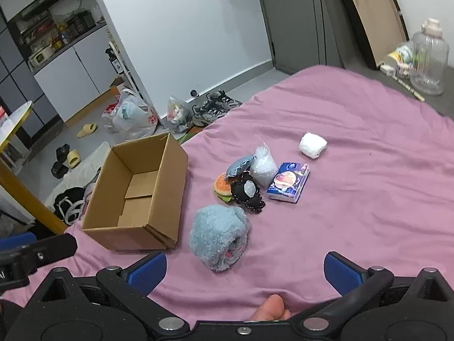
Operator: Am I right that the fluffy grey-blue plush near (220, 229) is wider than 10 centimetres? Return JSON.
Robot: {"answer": false}
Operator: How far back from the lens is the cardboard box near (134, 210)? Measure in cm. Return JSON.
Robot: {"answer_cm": 45}
